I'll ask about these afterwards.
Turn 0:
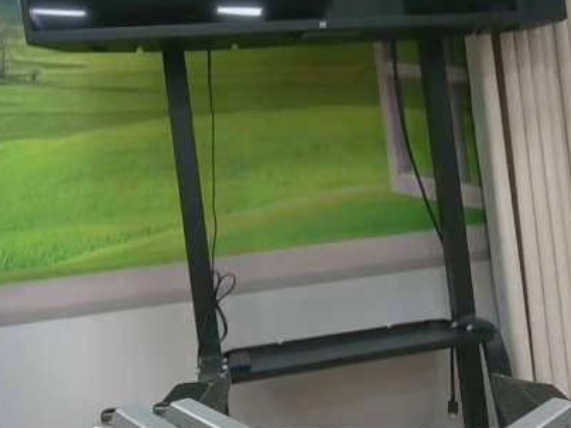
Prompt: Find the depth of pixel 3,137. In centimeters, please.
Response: 117.5 cm.

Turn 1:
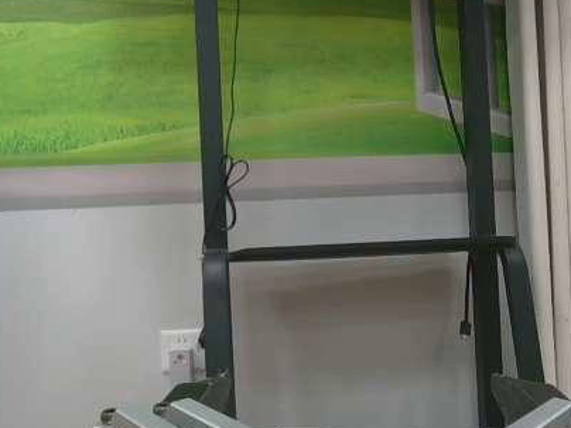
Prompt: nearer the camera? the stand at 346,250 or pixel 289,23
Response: The stand at 346,250.

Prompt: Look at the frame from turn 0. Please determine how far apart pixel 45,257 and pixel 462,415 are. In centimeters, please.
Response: 92.5 cm.

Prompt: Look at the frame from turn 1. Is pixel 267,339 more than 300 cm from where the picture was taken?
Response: Nope.

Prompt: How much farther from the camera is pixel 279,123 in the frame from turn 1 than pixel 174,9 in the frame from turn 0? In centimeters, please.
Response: 21.2 cm.

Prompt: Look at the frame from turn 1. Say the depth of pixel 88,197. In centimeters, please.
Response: 114.3 cm.

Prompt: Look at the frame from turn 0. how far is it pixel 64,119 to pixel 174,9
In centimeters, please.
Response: 38.0 cm.

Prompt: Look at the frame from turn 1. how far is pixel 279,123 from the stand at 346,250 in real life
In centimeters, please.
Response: 41.2 cm.

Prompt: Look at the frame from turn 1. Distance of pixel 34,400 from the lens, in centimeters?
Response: 111.0 cm.

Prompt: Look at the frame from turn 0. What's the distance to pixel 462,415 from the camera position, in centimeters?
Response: 111.0 cm.

